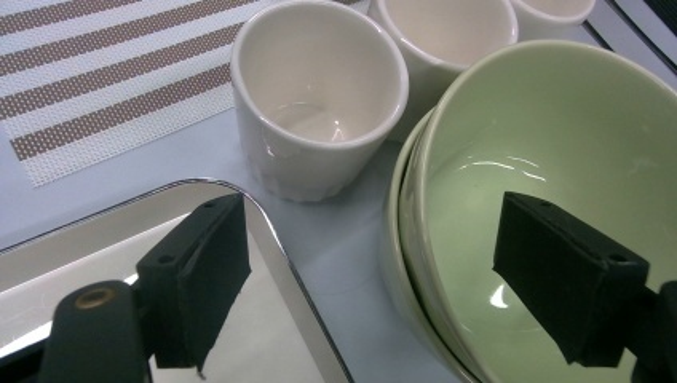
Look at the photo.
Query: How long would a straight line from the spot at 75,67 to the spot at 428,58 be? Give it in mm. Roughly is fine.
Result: 170 mm.
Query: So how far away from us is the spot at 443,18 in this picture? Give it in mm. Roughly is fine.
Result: 174 mm.
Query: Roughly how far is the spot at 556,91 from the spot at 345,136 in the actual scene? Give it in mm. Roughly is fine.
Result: 95 mm.
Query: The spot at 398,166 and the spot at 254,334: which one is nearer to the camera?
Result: The spot at 398,166.
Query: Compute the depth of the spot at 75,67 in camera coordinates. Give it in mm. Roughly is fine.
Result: 171 mm.
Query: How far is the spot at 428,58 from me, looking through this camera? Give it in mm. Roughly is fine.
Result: 131 mm.
